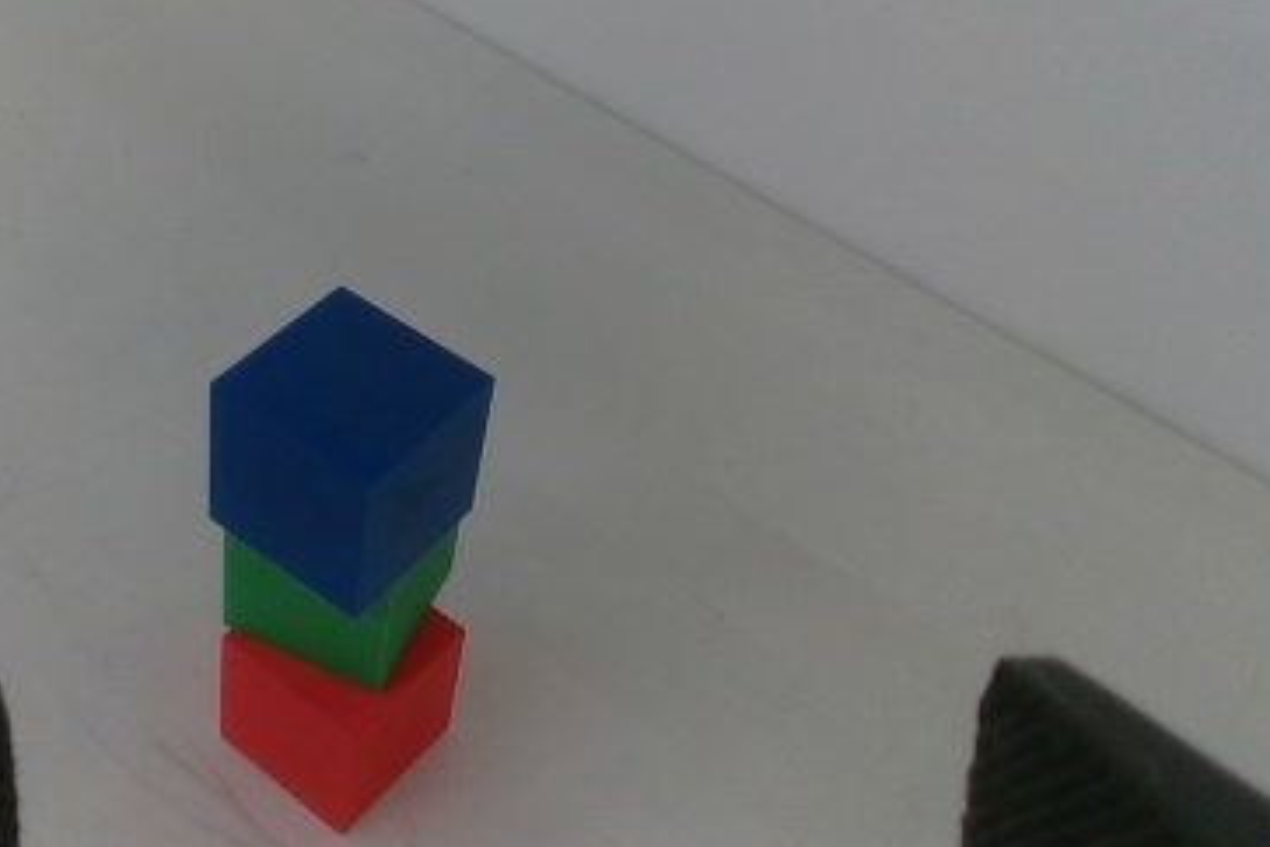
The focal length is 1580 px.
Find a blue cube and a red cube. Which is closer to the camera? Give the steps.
Blue cube: at (351, 407), depth ~ 38.7 cm
Red cube: at (334, 736), depth ~ 43.8 cm
Compare the depths: 38.7 < 43.8
Closer to the camera: blue cube
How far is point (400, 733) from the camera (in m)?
0.458
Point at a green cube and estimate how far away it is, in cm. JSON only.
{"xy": [271, 607], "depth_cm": 42.9}
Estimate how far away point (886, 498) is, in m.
0.582
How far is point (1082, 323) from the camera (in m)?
0.627
